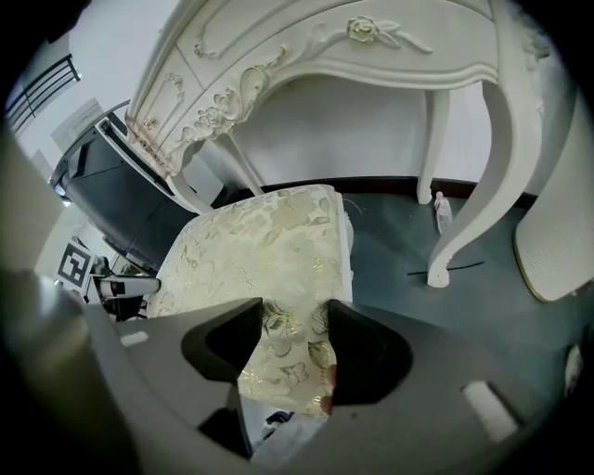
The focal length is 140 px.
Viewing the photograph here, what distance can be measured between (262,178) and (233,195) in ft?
0.762

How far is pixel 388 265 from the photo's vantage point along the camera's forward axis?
45.8cm

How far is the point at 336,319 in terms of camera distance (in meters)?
0.078

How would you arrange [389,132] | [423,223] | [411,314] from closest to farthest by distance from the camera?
1. [411,314]
2. [389,132]
3. [423,223]

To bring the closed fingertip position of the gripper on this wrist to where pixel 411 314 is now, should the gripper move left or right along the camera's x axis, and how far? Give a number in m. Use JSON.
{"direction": "right", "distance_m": 0.372}

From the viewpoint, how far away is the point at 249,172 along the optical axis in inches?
30.09

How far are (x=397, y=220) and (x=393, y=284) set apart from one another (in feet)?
0.921

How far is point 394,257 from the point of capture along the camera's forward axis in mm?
463

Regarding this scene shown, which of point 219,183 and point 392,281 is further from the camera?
point 219,183

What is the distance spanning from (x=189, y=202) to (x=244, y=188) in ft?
1.719

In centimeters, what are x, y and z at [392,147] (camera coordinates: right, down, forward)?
(37.0, -34.2, 44.1)

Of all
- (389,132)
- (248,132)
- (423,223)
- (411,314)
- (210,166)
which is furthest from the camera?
(210,166)

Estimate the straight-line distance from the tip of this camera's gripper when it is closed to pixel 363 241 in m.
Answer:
0.520

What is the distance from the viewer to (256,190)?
849mm

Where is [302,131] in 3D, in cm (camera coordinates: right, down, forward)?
(1.9, -44.1, 52.6)

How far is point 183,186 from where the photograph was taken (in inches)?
18.45

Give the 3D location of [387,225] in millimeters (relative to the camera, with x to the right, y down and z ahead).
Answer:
(382, -35, 542)

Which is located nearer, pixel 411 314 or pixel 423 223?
pixel 411 314

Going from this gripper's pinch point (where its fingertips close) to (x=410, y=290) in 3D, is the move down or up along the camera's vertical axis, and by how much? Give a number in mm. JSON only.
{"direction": "down", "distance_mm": 139}

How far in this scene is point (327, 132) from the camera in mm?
497

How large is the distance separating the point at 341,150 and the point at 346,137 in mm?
65

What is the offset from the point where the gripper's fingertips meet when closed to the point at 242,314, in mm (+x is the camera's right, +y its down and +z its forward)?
(-23, -10, -39)

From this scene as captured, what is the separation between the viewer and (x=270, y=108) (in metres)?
0.466

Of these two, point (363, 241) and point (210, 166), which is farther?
point (210, 166)

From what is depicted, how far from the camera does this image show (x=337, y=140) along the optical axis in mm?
512

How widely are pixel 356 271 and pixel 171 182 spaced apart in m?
0.795

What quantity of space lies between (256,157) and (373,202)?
668 mm
